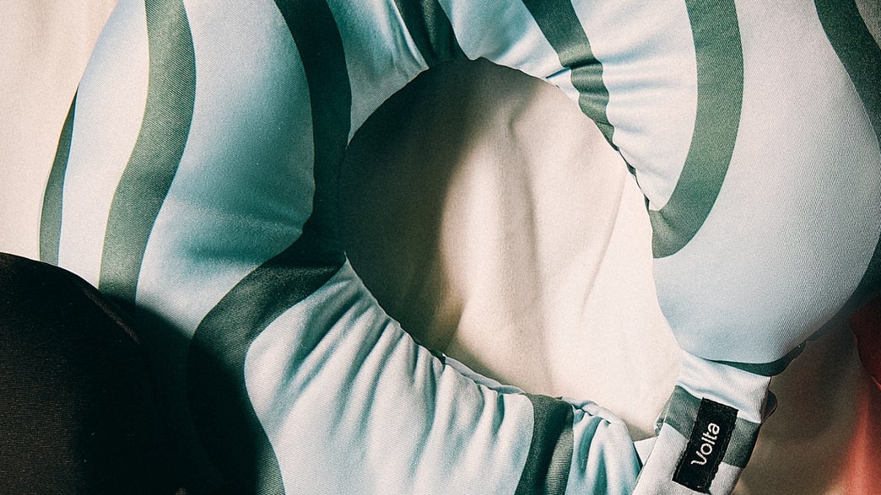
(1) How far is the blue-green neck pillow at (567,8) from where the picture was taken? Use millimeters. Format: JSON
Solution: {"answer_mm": 443}
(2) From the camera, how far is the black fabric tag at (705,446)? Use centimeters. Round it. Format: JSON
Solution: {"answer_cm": 45}
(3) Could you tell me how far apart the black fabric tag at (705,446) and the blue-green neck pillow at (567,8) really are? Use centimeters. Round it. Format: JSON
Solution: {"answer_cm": 15}
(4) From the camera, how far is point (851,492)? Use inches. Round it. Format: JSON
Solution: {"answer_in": 20}
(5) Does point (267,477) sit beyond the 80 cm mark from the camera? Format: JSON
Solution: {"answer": false}
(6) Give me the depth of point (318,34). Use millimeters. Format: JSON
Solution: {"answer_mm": 443}
